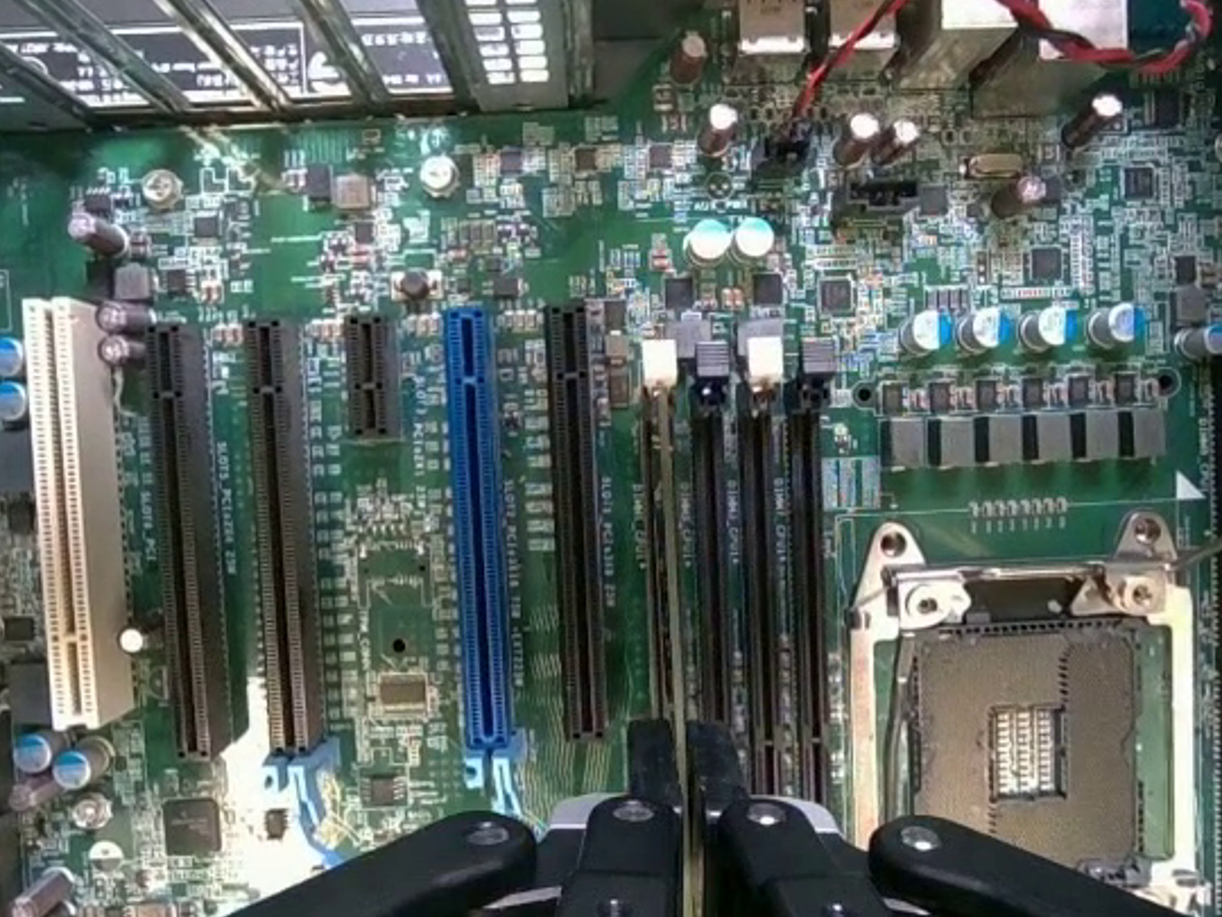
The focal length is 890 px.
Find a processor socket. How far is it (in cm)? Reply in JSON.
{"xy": [1030, 727], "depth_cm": 19.5}
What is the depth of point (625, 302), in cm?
19.0
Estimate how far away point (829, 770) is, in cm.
19.3
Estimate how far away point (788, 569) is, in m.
0.192
